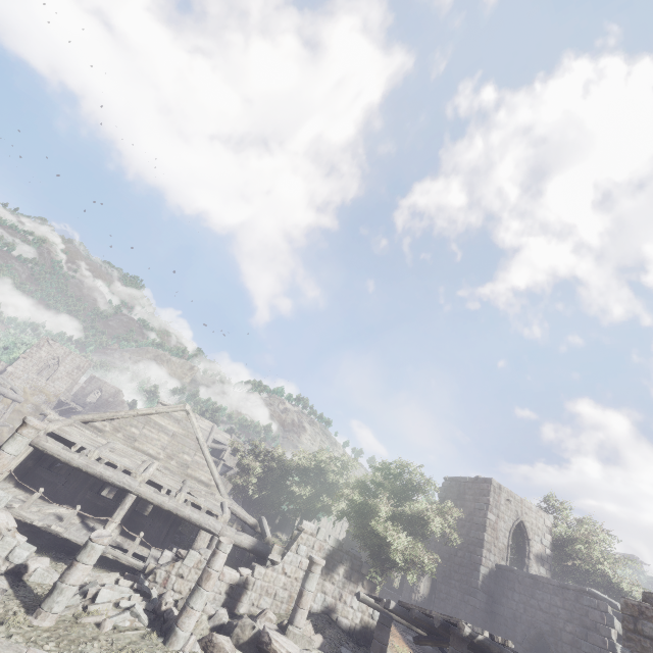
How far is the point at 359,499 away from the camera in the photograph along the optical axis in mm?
17719

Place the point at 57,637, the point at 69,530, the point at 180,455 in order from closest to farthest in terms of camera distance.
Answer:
1. the point at 57,637
2. the point at 69,530
3. the point at 180,455

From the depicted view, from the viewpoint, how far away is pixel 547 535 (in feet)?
71.7

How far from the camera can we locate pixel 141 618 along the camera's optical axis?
9852 millimetres

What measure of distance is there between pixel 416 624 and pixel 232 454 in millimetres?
35453

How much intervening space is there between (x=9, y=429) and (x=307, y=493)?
34585 mm

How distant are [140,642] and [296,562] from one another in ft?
20.7

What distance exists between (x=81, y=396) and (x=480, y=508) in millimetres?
66800

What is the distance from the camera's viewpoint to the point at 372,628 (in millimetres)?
14242

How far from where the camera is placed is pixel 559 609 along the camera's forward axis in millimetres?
15734

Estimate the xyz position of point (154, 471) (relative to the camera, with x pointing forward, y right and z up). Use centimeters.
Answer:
(1562, -823, -696)

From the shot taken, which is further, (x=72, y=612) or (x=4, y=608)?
(x=72, y=612)

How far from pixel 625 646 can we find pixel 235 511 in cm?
1548

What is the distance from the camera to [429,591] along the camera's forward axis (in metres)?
21.7

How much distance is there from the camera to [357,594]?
41.6 ft

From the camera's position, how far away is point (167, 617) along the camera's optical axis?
396 inches

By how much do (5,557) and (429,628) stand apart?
46.6 ft

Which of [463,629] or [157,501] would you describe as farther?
[157,501]

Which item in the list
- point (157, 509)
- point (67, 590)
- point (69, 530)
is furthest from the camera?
point (157, 509)

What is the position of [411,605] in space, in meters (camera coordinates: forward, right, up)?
(10.93, 2.85, -9.34)

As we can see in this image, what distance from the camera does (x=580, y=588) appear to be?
50.9ft

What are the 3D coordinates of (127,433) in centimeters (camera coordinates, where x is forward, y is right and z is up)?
(1675, -1023, -547)
